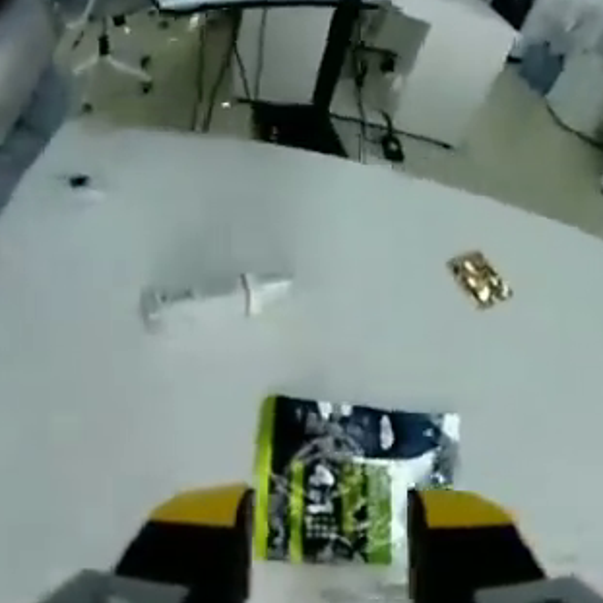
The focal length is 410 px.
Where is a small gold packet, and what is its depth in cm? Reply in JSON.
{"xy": [479, 278], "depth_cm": 41.7}
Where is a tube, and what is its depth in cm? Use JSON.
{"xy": [212, 301], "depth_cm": 29.5}
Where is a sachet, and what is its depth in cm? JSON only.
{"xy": [351, 479], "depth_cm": 27.1}
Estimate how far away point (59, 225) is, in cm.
32.4
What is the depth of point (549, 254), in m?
0.481
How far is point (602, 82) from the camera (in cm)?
239.8
